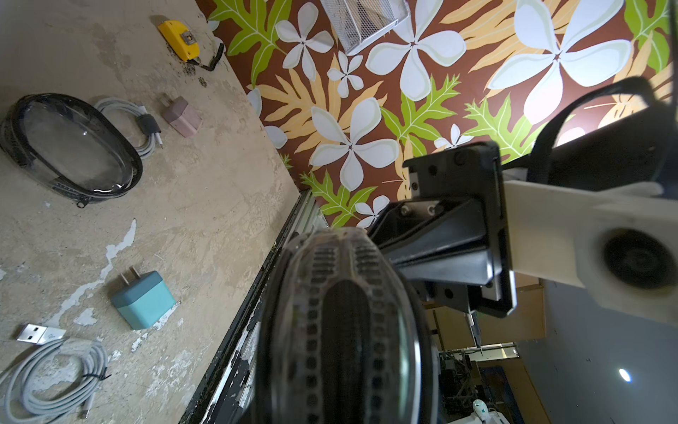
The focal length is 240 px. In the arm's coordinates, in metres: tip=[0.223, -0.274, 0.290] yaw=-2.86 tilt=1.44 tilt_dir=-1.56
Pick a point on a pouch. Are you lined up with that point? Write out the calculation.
Pouch: at (76, 147)
Where the gripper would land if it went straight down: (17, 407)
Offset right in the image: about -0.104 m, after correcting for the viewing angle (in raw pixels, the point is right of the landing spot)
Offset up in the image: about 0.203 m
Image right, in the arm's axes = (cos(yaw), sin(yaw)) = (cos(-2.86), sin(-2.86)) = (-0.961, -0.278)
Image up, in the arm's axes = (-sin(yaw), cos(yaw)) = (0.278, -0.961)
Move = offset right * image right + offset up * image up = -0.104 * (-0.961, -0.278) + 0.203 * (0.278, -0.961) = (0.156, -0.166) m
New position = tip + move = (0.223, -0.274) + (0.156, -0.166) = (0.379, -0.440) m
Distance to move = sqrt(0.156^2 + (-0.166)^2) = 0.228 m
Lined up (within 0.02 m)? 0.228 >= 0.02, so no
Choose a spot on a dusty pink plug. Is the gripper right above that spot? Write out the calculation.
Dusty pink plug: at (182, 115)
Where the gripper would land if it went straight down: (17, 407)
Offset right in the image: about -0.061 m, after correcting for the viewing angle (in raw pixels, the point is right of the landing spot)
Offset up in the image: about 0.331 m
Image right, in the arm's axes = (cos(yaw), sin(yaw)) = (cos(-2.86), sin(-2.86)) = (-0.961, -0.278)
Image up, in the arm's axes = (-sin(yaw), cos(yaw)) = (0.278, -0.961)
Move = offset right * image right + offset up * image up = -0.061 * (-0.961, -0.278) + 0.331 * (0.278, -0.961) = (0.151, -0.301) m
New position = tip + move = (0.223, -0.274) + (0.151, -0.301) = (0.374, -0.575) m
Distance to move = sqrt(0.151^2 + (-0.301)^2) = 0.337 m
Lined up (within 0.02 m)? 0.337 >= 0.02, so no
